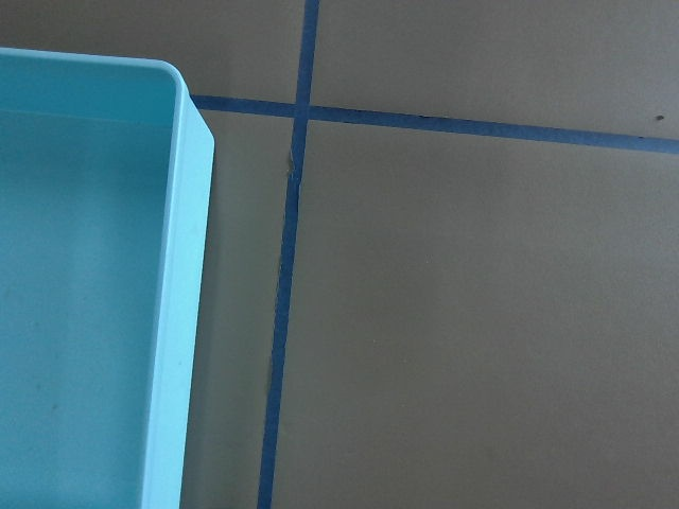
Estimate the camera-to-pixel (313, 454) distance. approximately 35.9cm
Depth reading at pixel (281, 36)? approximately 36.2cm
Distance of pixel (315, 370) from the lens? approximately 36.0cm
